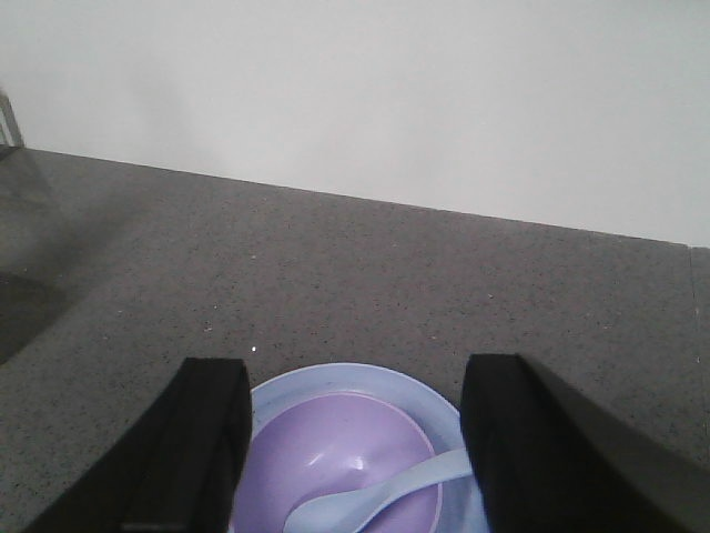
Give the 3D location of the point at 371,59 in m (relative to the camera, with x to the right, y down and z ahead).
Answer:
(0.020, -0.210, 0.605)

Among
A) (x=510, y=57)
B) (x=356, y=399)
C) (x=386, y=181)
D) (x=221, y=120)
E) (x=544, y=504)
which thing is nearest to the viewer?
(x=544, y=504)

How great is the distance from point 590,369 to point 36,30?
83.5 cm

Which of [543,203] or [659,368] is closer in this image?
[659,368]

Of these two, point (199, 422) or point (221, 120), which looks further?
point (221, 120)

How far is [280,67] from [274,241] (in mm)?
210

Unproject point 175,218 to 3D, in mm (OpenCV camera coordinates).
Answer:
(-234, -39, 719)

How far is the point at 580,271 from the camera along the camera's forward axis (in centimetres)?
56.9

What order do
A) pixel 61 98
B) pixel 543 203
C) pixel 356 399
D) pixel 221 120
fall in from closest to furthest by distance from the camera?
pixel 356 399, pixel 543 203, pixel 221 120, pixel 61 98

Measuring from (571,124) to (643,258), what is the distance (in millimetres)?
161

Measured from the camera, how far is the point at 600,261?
0.58 meters

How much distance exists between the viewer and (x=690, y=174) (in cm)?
54.4

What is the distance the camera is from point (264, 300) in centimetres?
57.4

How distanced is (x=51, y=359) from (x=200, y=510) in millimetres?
537

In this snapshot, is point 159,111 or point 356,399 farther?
point 159,111

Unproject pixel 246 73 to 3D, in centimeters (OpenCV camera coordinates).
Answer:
(-13.2, -21.7, 68.0)

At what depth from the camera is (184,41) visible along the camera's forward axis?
2.263ft

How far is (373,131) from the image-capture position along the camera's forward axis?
65.6cm

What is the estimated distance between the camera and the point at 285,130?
70.7cm

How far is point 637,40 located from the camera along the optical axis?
49.6 cm

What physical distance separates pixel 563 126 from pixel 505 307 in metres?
0.20

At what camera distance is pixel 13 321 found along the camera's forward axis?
1.907ft
